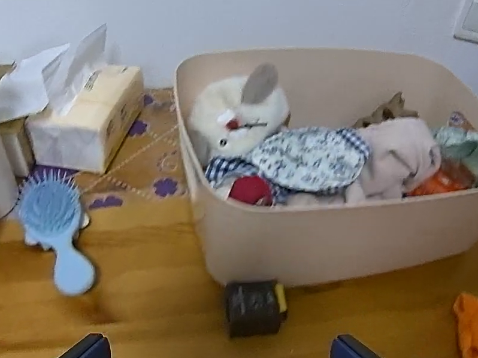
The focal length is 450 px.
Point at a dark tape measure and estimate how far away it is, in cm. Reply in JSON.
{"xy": [253, 309], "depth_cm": 32.7}
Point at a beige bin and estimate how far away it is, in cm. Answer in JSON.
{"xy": [373, 237], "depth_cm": 31.6}
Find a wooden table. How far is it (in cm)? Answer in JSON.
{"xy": [162, 322], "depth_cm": 34.3}
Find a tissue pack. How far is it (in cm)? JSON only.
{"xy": [84, 119], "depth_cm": 40.1}
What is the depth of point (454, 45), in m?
0.561
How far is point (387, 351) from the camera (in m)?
0.347
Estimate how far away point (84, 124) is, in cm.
39.9
